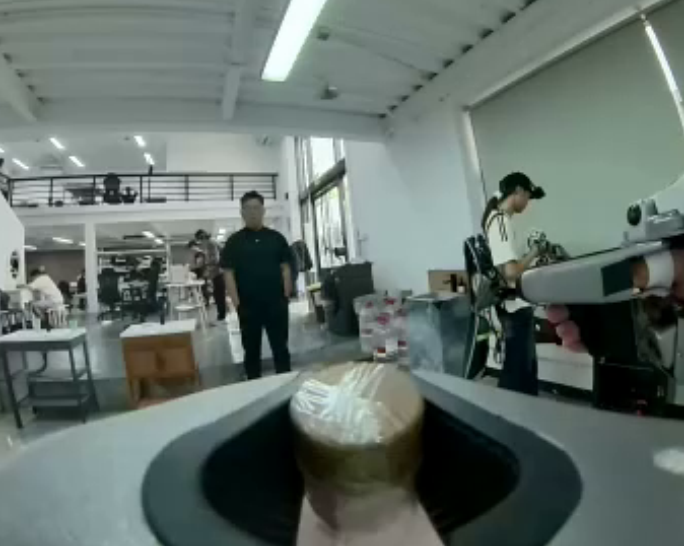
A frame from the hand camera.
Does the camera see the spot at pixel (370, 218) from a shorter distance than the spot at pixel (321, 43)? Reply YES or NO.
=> NO
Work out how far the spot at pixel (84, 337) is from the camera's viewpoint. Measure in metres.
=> 2.3 m
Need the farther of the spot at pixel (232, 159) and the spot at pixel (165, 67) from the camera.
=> the spot at pixel (232, 159)
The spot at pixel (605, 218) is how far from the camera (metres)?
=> 1.7 m
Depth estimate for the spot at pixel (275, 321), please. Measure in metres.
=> 2.4 m
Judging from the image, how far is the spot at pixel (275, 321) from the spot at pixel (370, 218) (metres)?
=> 2.3 m
